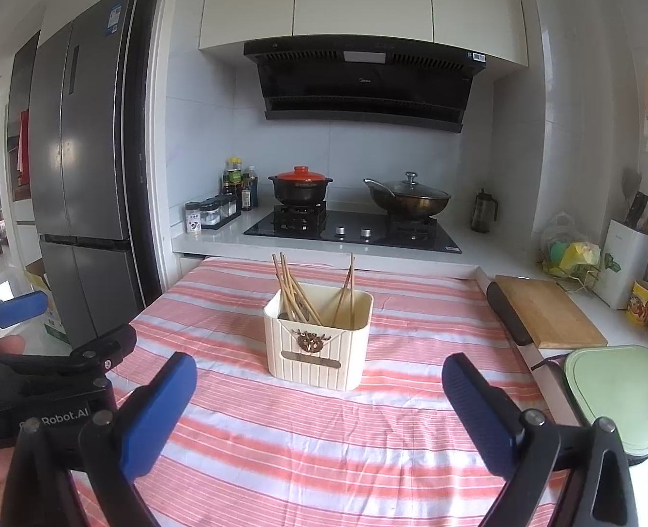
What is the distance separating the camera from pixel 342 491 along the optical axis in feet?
0.93

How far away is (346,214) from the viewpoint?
1304 mm

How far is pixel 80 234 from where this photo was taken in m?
0.96

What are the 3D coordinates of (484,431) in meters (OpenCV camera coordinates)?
(0.054, 0.056, 0.077)

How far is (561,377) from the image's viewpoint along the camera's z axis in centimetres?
35.3

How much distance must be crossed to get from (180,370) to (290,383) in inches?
15.44

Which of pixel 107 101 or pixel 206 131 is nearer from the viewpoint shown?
pixel 107 101

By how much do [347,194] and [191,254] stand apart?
2.505ft

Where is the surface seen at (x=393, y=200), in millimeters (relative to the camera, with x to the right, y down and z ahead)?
(239, -214, 990)

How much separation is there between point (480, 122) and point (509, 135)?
0.711 feet

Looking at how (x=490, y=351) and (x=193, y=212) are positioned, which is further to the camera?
(x=193, y=212)

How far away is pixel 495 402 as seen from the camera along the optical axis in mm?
79

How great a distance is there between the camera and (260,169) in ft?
4.55

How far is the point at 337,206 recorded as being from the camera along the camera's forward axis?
140.6 centimetres

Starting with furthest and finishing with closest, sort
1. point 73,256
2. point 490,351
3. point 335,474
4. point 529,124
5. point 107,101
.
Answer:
1. point 73,256
2. point 529,124
3. point 107,101
4. point 490,351
5. point 335,474

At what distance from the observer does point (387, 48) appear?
80.6 cm

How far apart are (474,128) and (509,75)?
33.4 cm

